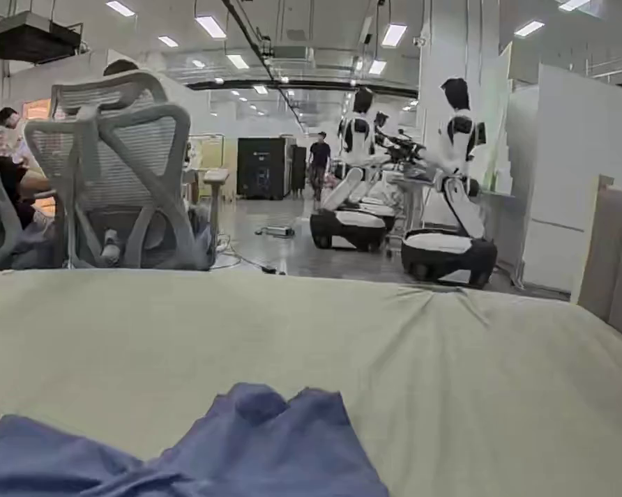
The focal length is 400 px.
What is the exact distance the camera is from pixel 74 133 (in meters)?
0.93

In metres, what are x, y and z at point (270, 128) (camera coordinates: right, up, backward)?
(-0.767, 2.379, -7.668)

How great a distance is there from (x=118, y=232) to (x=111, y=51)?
6713 mm

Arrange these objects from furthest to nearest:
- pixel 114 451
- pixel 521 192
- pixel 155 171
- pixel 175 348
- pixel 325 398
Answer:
pixel 521 192 > pixel 155 171 > pixel 175 348 > pixel 325 398 > pixel 114 451

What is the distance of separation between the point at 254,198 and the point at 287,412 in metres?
7.10

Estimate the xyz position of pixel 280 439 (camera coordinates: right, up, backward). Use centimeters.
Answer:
(-3.1, -19.1, -36.6)

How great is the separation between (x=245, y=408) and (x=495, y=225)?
3.48 meters

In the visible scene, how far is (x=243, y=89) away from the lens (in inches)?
297.93

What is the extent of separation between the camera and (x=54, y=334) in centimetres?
60.4

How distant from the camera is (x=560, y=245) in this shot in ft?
8.88

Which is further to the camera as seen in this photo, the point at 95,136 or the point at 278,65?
the point at 278,65

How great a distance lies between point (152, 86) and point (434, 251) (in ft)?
7.32

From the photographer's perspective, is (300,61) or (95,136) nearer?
(95,136)

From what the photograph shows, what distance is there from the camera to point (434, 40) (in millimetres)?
5322

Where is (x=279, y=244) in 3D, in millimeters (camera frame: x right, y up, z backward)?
(-307, 45, -3877)

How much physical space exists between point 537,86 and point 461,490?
3.19 m

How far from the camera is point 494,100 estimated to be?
10.804 feet

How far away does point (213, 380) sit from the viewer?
1.620ft

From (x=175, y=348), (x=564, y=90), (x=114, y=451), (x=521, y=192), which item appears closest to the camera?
(x=114, y=451)

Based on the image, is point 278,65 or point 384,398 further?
point 278,65

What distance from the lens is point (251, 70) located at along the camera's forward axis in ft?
25.01

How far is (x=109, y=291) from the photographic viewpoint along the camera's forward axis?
2.792 feet

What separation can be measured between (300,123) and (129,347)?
24.571ft
